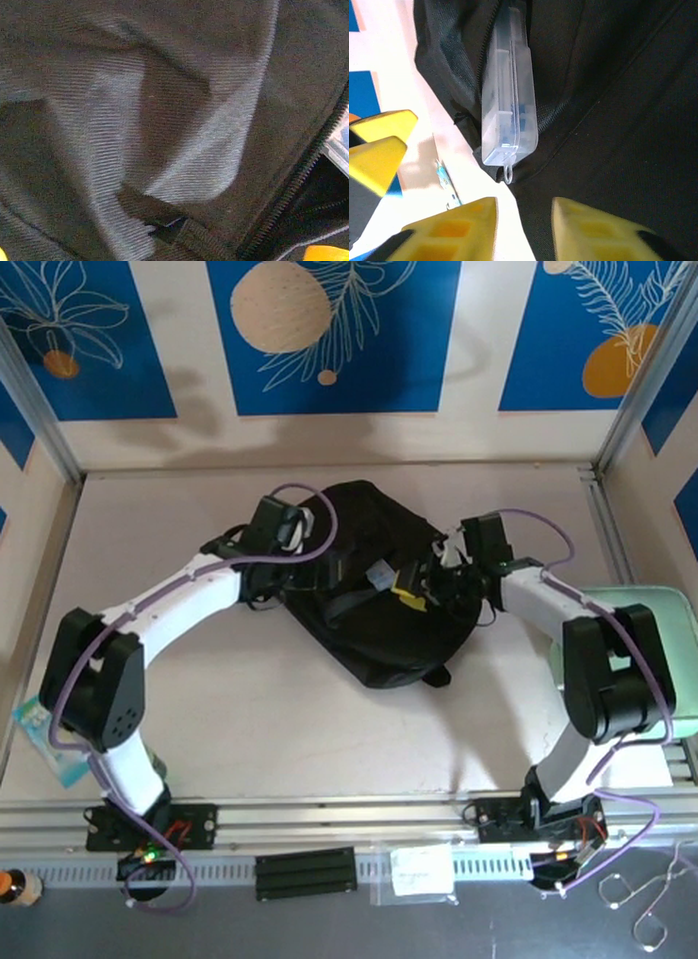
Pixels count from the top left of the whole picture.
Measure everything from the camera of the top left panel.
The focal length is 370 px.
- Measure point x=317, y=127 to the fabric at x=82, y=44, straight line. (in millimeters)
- 109 mm or so.
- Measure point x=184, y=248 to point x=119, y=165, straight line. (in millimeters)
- 47 mm or so.
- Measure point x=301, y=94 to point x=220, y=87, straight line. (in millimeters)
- 48 mm or so.
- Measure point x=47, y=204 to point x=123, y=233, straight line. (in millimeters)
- 35 mm or so.
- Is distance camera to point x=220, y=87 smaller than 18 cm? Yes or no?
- yes
